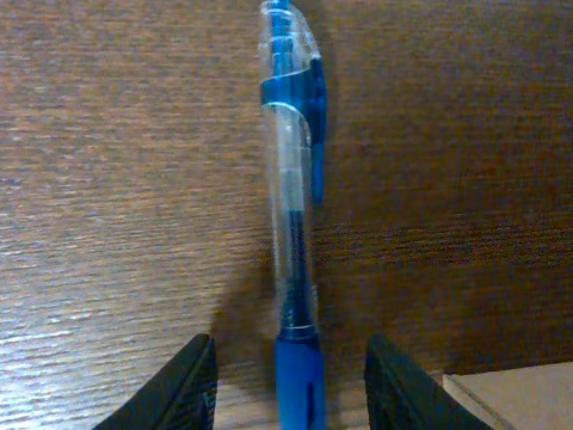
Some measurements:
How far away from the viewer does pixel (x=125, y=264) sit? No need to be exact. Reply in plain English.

Around 10 cm.

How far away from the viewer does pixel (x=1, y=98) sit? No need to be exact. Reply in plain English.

Around 9 cm.

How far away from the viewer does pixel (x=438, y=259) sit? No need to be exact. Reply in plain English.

Around 11 cm.

